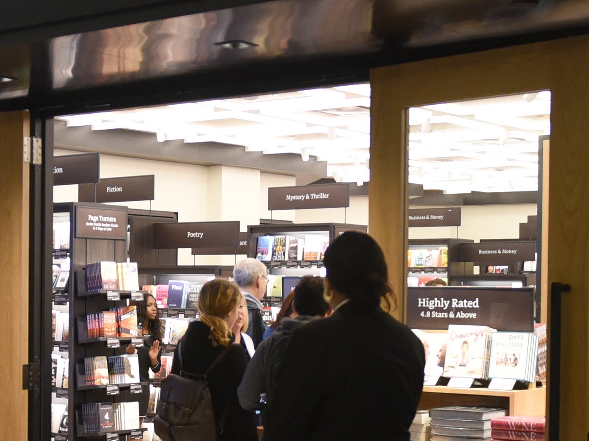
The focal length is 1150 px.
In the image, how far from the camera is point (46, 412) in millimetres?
4678

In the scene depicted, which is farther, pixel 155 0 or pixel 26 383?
pixel 26 383

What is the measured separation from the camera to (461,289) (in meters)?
3.80

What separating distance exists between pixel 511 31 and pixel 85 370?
223 inches

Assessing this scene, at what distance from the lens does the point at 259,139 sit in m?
14.3

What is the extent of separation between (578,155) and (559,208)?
16 centimetres

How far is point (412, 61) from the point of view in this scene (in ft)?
12.6

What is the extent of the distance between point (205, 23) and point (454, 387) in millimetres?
1422

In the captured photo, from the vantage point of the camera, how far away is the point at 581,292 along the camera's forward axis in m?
3.35

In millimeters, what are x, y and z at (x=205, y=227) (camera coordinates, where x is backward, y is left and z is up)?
(-10548, 818, -64)

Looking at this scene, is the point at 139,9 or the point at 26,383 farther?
the point at 26,383

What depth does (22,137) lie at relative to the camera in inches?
183

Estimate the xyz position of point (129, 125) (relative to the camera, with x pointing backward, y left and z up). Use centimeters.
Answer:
(-1289, 185, 106)

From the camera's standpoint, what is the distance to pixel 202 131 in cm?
1358

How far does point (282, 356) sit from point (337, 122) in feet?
32.6

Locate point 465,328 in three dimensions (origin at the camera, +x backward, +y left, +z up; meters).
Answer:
(-3.81, -0.55, -0.36)

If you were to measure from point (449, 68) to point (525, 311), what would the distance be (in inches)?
31.5

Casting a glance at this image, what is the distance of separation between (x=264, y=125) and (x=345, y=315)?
1019cm

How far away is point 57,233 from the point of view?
8.85m

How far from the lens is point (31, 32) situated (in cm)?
376
